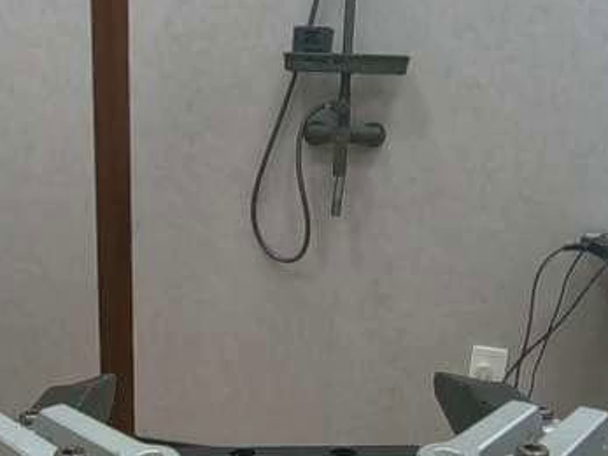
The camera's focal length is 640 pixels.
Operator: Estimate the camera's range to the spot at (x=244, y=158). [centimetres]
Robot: 152.7
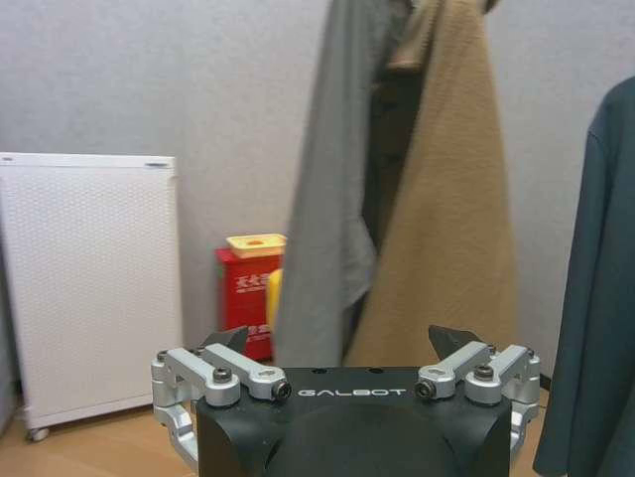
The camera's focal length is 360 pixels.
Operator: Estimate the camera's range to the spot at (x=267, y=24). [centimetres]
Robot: 140.8
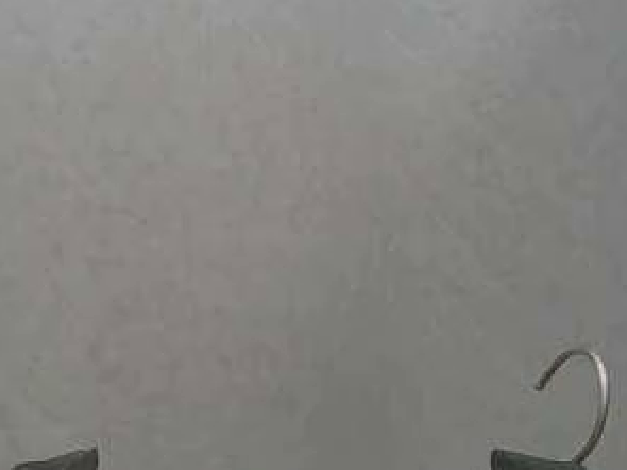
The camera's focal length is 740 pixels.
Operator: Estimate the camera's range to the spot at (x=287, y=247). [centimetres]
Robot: 101.2
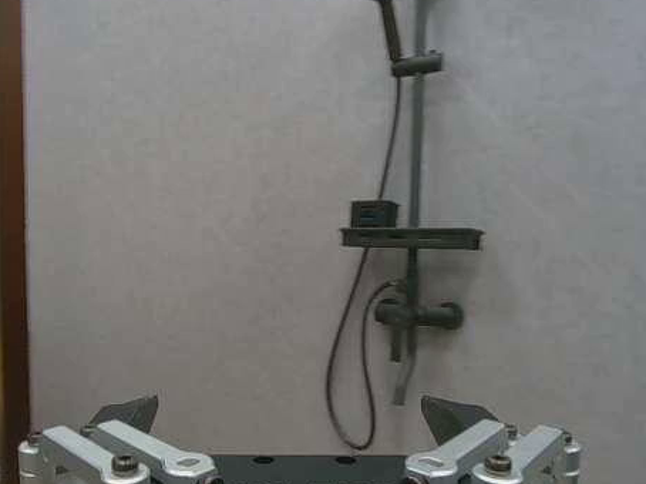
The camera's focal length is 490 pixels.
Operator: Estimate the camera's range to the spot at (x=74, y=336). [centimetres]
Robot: 143.1
